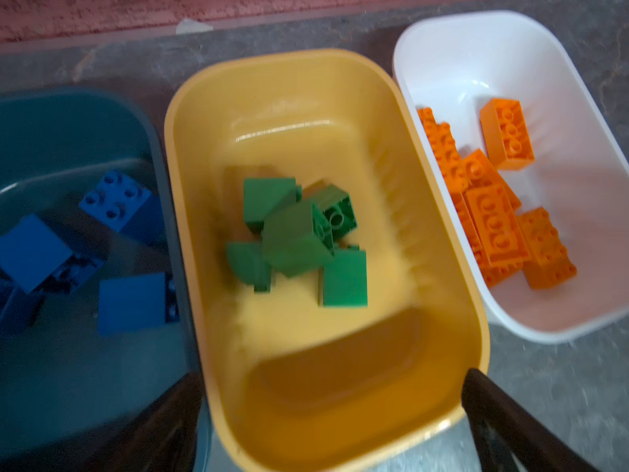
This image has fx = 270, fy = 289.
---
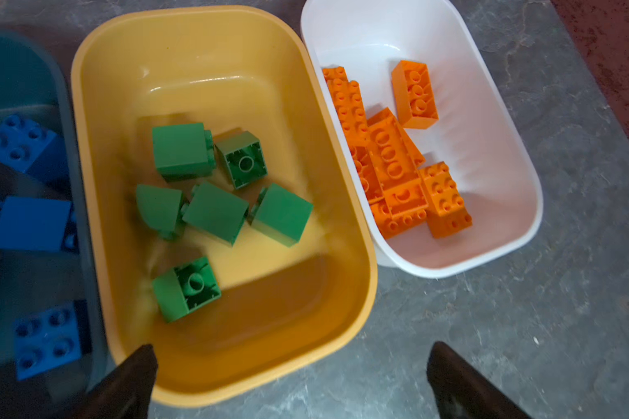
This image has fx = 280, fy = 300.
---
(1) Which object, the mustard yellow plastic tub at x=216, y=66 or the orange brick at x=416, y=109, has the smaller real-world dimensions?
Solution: orange brick
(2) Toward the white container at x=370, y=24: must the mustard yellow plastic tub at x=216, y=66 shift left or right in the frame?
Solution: right
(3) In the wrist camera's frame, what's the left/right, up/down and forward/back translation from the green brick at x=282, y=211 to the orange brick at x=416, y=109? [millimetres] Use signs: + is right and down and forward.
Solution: [133, -93, 64]
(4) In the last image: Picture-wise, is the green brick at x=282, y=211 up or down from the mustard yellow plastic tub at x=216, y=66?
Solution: down
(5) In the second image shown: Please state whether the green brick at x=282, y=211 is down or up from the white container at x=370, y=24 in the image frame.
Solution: down
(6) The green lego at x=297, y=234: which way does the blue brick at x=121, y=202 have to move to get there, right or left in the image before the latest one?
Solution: right
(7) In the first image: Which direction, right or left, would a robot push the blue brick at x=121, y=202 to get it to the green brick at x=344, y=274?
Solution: right
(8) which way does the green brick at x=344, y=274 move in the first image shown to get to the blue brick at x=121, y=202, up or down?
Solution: up
